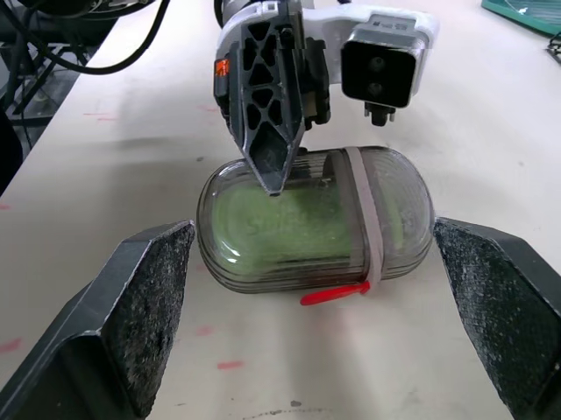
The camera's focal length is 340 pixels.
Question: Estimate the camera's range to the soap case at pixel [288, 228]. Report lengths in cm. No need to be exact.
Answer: Around 15 centimetres

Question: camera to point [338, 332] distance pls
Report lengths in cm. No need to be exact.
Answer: Around 15 centimetres

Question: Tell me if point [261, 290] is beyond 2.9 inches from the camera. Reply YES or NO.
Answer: YES

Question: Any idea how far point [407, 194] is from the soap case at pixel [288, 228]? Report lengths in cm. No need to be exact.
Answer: Around 6 centimetres

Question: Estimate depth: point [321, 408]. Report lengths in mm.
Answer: Around 128 millimetres

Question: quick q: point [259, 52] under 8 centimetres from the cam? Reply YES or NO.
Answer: NO

